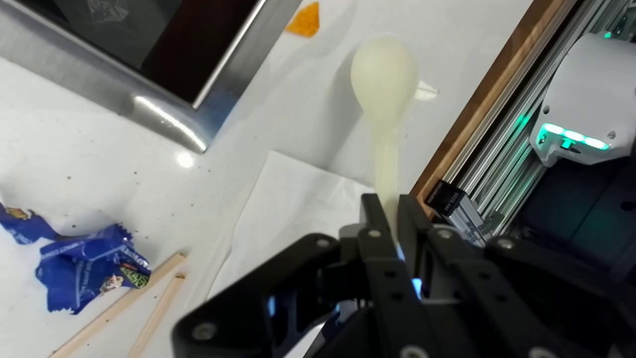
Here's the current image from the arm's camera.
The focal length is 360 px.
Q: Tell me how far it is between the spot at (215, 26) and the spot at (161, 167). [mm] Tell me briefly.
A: About 68 millimetres apart.
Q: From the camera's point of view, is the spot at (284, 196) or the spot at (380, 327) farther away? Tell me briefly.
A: I think the spot at (284, 196).
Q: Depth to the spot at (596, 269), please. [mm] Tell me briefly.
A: 556 millimetres or so.
